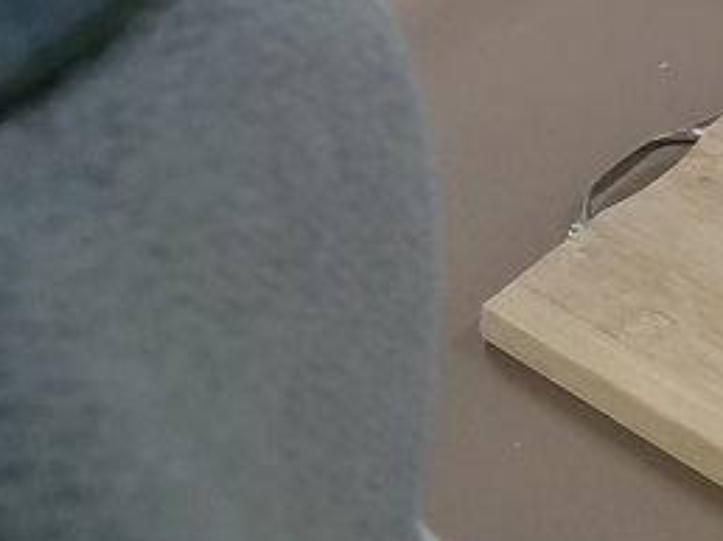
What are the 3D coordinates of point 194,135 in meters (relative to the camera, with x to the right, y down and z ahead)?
(-0.011, -0.009, 0.089)

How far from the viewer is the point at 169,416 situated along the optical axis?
8.2cm

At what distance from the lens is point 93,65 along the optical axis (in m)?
0.09

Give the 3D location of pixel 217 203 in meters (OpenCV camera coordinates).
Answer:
(-0.010, -0.005, 0.089)

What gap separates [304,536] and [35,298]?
0.101ft

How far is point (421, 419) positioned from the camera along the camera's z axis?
0.11 meters

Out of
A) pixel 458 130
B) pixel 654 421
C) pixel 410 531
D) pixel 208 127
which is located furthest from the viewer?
pixel 458 130

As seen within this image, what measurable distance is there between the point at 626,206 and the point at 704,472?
0.431 feet

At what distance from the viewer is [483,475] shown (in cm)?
43.8

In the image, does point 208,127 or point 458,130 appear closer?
point 208,127

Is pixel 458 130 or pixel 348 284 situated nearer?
pixel 348 284

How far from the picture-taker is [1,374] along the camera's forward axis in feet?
0.24

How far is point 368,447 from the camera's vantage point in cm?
10.2

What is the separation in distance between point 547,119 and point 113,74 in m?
0.52

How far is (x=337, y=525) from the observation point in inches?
3.97

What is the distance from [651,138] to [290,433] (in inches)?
20.08

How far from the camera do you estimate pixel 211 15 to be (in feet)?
0.30

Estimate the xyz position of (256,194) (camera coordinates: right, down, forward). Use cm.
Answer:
(-0.7, -0.5, 9.2)

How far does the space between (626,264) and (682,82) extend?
161 mm

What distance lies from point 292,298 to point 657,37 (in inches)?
23.17

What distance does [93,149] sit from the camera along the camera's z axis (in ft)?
0.28

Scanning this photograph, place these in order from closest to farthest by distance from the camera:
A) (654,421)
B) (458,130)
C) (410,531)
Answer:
(410,531)
(654,421)
(458,130)

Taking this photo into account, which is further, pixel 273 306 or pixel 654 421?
pixel 654 421
